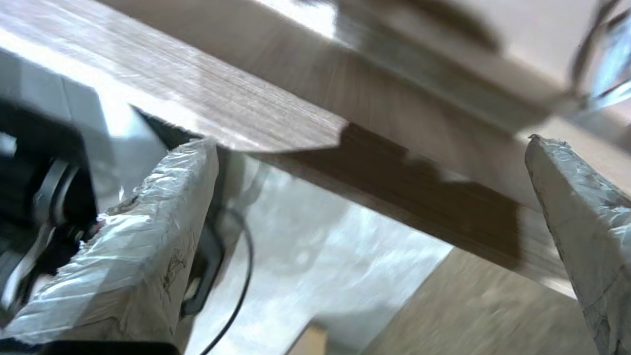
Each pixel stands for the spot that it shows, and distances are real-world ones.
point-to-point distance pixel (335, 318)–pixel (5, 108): 30.7 inches
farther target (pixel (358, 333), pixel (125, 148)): Pixel (358, 333)
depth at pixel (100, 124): 15.3 inches
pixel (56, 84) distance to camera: 14.7 inches
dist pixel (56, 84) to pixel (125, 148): 3.1 inches
